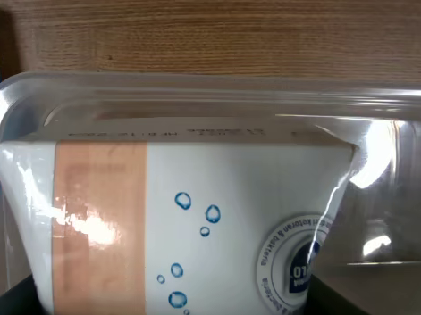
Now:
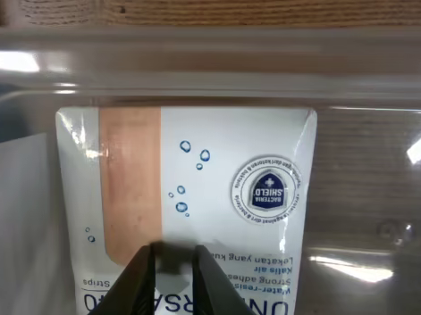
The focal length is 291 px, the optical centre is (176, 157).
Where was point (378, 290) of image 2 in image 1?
hidden
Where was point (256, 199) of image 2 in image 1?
moved
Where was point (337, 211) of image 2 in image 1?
hidden
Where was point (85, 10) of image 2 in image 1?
[84, 57]
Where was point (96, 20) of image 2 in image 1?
[91, 63]
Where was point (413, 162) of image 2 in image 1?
hidden
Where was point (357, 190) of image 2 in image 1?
hidden
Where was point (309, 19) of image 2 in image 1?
[228, 65]
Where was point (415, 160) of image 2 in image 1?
hidden
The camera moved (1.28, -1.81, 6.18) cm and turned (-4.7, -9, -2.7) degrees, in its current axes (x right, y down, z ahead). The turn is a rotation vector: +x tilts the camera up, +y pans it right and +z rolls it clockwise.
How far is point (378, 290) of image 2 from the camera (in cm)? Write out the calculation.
Match in image 1: hidden, so can't triangulate
Depth ≈ 13.9 cm
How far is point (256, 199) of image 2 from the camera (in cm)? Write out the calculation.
Match in image 1: it moved, so can't triangulate
Depth ≈ 9.1 cm
